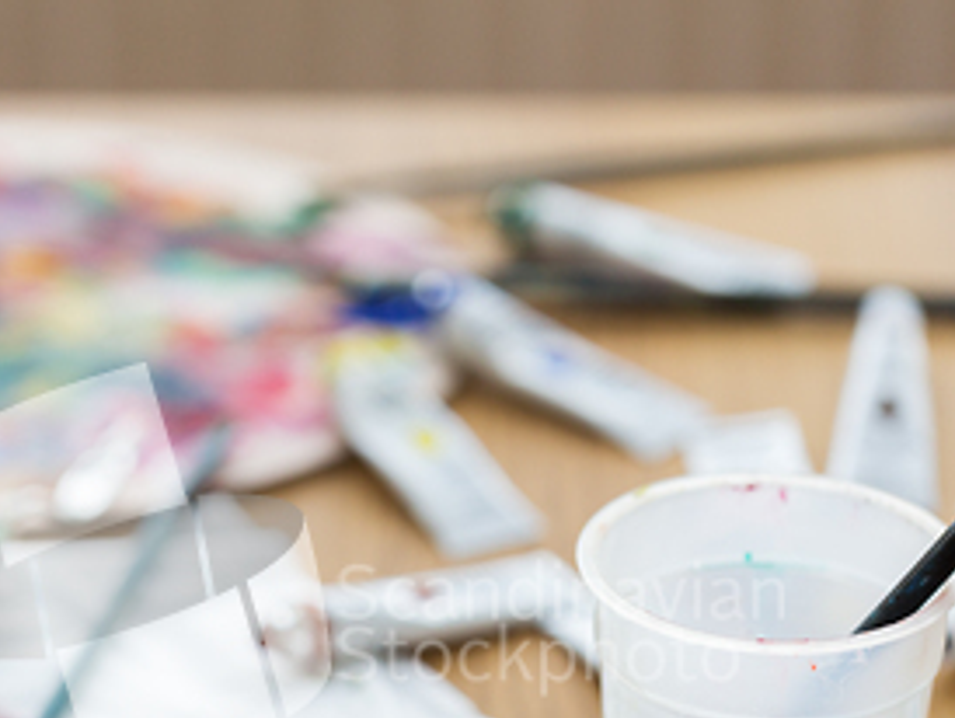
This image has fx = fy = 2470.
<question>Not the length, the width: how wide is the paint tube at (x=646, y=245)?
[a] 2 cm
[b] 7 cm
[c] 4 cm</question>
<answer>a</answer>
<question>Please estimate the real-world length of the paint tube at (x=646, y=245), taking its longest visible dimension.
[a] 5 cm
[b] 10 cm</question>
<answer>b</answer>
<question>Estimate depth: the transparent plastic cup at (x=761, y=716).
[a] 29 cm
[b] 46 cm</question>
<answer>b</answer>
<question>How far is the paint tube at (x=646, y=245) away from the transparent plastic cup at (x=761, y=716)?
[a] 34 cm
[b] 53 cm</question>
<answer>a</answer>
